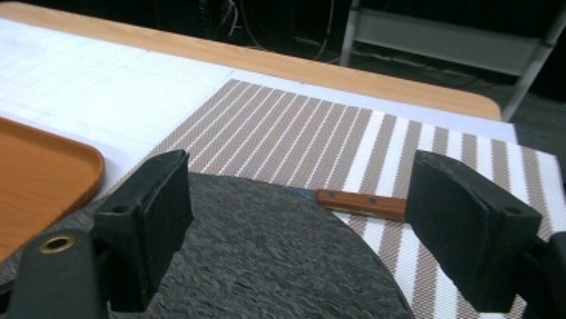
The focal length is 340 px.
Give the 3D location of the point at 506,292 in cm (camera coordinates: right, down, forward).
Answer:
(4.9, 2.9, 7.4)

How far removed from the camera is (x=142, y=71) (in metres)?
0.364

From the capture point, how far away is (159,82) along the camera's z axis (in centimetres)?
34.9

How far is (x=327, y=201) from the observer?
0.738ft

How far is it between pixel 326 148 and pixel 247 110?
0.286ft

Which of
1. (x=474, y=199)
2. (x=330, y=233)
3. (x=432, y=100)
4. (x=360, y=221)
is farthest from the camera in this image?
(x=432, y=100)

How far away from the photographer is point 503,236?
0.070 metres

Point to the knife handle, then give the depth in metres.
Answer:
[363, 204], 0.223 metres

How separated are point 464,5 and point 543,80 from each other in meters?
0.597

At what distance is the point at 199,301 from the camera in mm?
168

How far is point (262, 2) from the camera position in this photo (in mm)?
1720

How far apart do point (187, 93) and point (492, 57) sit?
1428 millimetres

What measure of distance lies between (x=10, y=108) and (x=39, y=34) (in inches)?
7.20

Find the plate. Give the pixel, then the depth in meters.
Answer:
(270, 275), 0.178 meters

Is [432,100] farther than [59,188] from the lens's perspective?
Yes

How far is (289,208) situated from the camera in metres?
0.202

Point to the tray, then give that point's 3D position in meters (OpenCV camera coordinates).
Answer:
[14, 182], at (-0.191, 0.016, 0.230)

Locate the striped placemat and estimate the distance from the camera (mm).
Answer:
[301, 134], 290 mm

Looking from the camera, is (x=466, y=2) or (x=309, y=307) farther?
(x=466, y=2)

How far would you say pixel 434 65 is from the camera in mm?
1758

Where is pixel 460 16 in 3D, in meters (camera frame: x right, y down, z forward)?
(0.709, -0.574, 1.366)
